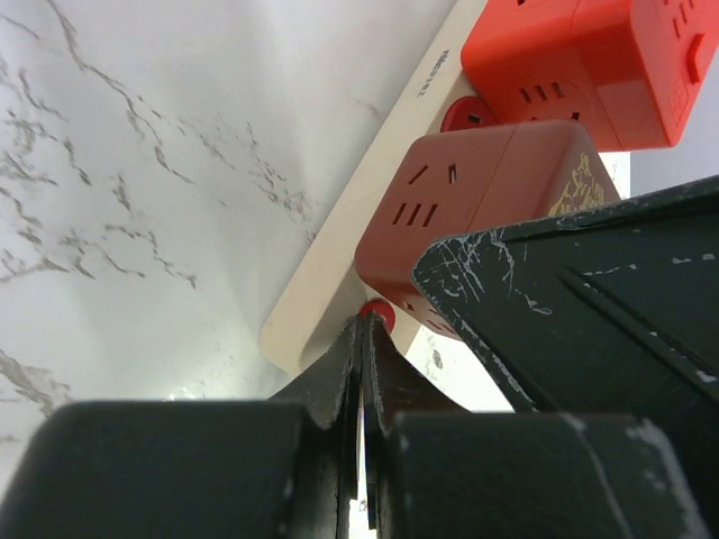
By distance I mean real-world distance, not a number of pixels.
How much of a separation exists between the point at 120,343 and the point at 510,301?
11.4 cm

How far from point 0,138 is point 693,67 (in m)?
0.205

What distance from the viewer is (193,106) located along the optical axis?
5.46 inches

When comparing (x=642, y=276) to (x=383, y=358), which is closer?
(x=642, y=276)

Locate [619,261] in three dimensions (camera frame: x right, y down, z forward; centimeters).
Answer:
(4.4, -0.2, 7.6)

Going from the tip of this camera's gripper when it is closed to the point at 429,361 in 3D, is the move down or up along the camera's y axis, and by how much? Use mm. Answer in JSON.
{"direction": "down", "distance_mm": 29}

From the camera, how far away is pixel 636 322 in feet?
0.229

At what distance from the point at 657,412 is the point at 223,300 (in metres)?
0.128

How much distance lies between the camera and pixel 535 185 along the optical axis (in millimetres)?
108

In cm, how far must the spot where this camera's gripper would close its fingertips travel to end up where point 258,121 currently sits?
8.0

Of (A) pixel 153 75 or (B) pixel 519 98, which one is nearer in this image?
(A) pixel 153 75

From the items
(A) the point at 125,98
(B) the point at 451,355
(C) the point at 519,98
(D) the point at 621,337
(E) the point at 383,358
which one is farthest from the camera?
(B) the point at 451,355

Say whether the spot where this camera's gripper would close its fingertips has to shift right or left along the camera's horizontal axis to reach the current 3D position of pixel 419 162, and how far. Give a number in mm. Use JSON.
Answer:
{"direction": "right", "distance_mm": 18}

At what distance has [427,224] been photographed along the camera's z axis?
0.121 m

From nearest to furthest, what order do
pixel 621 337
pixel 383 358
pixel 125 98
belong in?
1. pixel 621 337
2. pixel 383 358
3. pixel 125 98

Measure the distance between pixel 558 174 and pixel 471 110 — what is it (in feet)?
0.223

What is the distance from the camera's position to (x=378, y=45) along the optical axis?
0.606 ft

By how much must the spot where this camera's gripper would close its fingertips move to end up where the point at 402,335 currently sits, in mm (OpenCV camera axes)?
(15, 5, 13)

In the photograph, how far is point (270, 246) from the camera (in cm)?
16.2

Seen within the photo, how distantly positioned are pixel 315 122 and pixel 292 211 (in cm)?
3.5

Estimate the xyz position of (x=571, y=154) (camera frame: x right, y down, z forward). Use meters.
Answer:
(0.051, -0.029, 0.109)

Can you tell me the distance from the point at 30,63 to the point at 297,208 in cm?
8.7

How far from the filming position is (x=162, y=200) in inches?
5.35

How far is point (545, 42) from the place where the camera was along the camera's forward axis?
0.445 feet

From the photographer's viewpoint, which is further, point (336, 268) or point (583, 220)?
point (336, 268)

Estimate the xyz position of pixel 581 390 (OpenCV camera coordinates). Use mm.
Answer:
(36, 20, 74)

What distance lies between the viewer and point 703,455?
0.060m
